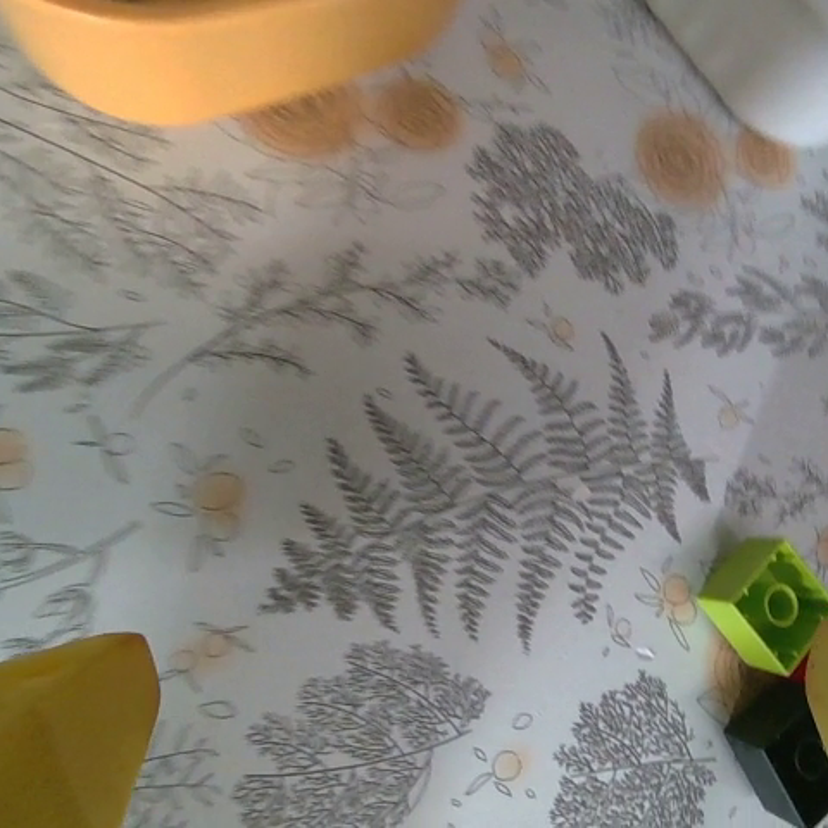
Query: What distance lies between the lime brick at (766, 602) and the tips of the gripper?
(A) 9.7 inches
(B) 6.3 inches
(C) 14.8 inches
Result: B
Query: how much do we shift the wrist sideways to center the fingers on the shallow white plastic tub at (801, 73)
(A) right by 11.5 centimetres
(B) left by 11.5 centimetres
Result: A
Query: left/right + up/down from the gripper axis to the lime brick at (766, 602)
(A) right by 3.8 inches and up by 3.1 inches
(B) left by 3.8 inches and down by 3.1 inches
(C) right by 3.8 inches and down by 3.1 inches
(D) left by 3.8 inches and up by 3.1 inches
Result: C
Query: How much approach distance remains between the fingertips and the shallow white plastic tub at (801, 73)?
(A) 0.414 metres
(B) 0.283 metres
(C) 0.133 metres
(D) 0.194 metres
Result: D
